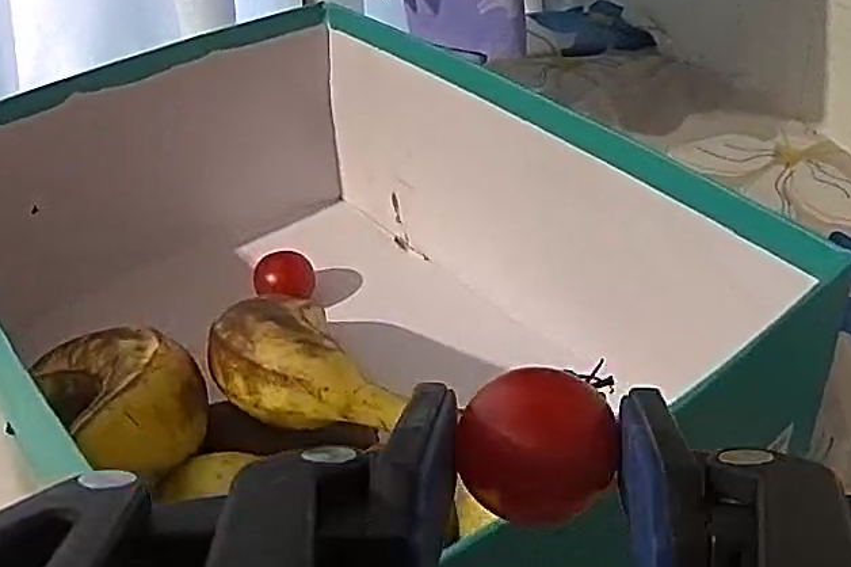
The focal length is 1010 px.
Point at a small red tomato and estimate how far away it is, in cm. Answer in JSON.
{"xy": [538, 433], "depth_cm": 12.0}
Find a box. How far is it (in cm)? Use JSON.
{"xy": [487, 231], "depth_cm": 42.8}
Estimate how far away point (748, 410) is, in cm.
26.5
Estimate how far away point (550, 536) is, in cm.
21.6
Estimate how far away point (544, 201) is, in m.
0.39
